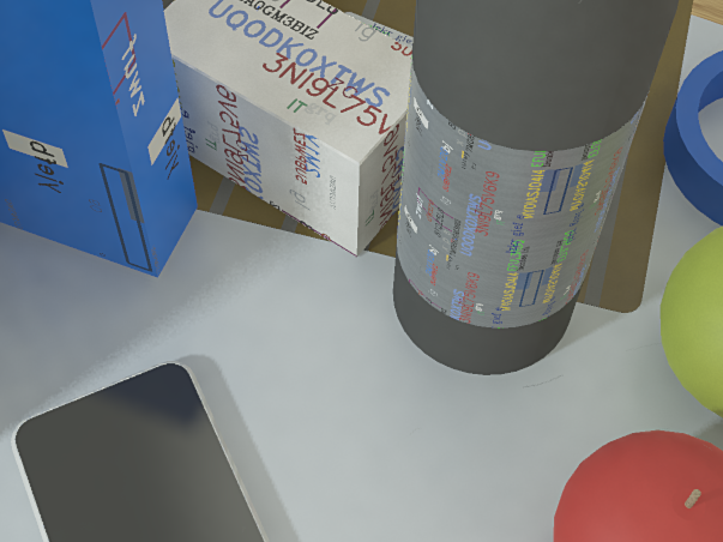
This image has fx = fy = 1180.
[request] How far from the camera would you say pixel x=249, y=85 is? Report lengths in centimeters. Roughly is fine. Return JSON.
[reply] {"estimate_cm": 47}
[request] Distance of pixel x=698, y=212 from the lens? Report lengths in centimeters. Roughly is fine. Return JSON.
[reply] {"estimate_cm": 53}
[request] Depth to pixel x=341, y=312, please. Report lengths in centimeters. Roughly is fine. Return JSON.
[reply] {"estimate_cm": 50}
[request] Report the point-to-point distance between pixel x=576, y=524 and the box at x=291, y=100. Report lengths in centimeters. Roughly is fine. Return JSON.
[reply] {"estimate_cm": 20}
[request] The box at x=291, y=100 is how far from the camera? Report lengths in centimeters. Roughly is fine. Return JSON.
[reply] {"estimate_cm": 47}
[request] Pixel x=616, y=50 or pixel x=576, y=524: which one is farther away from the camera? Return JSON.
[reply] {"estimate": "pixel x=576, y=524"}
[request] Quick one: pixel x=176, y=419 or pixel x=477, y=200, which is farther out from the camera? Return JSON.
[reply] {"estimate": "pixel x=176, y=419"}
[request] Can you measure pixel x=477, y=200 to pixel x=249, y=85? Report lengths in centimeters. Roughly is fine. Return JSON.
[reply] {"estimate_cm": 13}
